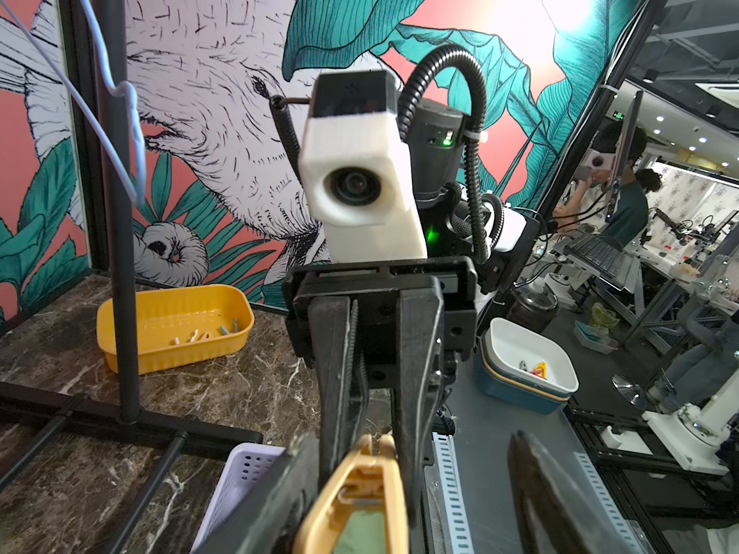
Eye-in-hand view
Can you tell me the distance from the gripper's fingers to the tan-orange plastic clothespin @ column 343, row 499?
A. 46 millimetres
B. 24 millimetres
B
